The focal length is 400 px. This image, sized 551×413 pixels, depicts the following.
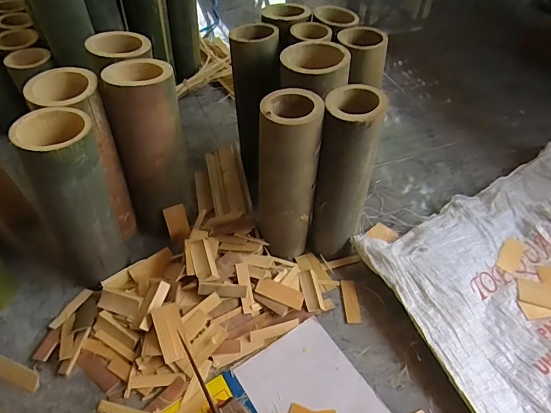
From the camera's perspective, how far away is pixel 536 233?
2.359 ft

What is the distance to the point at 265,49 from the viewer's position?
0.636 metres

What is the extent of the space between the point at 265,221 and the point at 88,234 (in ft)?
0.816

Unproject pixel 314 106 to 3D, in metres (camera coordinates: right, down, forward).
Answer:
(0.049, -0.125, 0.498)

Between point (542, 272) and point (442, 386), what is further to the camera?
point (542, 272)

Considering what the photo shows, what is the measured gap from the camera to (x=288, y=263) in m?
0.652

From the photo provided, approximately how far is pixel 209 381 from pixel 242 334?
0.251 ft

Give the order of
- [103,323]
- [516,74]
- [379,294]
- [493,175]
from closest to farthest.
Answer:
1. [103,323]
2. [379,294]
3. [493,175]
4. [516,74]

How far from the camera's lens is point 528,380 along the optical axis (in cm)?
54.5

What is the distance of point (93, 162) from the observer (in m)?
0.482

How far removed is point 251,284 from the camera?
1.968 ft

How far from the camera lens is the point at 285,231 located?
2.014 feet

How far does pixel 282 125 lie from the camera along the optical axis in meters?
0.473

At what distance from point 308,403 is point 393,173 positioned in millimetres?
508

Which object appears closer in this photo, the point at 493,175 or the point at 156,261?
the point at 156,261

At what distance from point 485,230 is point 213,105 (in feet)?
2.157

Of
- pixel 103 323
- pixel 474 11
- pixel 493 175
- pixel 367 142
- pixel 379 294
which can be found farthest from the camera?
pixel 474 11

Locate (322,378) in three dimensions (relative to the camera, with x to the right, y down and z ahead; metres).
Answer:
(0.063, 0.230, 0.538)

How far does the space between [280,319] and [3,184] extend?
0.486 metres

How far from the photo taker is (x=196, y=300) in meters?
0.570

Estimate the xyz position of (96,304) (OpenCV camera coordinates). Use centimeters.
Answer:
(-26.4, 14.4, 59.1)

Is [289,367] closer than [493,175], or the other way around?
[289,367]

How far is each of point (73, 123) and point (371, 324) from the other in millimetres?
493
